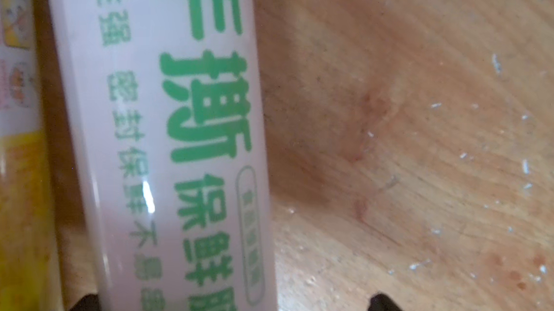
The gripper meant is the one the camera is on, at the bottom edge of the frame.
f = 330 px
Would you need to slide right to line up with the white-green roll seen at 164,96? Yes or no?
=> No
